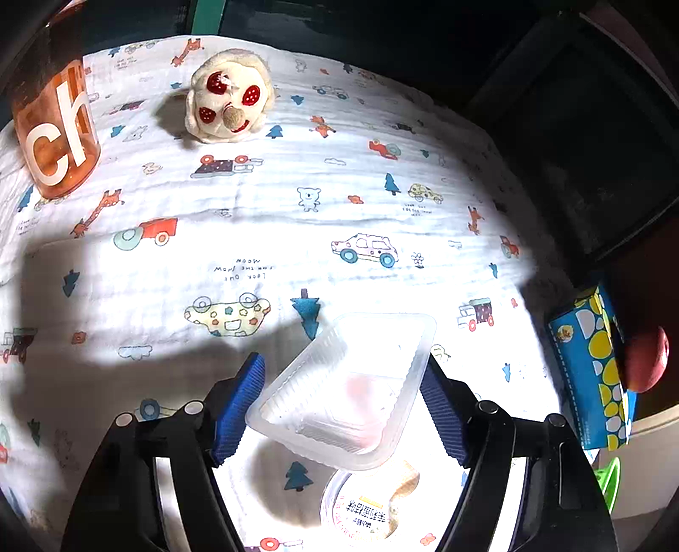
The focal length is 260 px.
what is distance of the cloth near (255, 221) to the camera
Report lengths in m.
0.163 m
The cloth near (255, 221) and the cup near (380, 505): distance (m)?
0.190 m
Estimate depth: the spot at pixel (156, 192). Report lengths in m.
0.152 m
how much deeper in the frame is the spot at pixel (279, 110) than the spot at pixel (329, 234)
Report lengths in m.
0.050 m
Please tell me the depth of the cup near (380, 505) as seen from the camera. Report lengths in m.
0.105 m
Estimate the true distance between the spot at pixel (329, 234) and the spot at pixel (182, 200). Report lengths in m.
0.115 m
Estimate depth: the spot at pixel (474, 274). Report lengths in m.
0.235 m
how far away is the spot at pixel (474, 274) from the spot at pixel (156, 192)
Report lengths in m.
0.289 m
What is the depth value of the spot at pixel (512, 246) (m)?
0.295 m
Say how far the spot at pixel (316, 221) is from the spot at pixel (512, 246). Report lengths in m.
0.273 m
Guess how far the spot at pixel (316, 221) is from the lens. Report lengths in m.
0.189 m
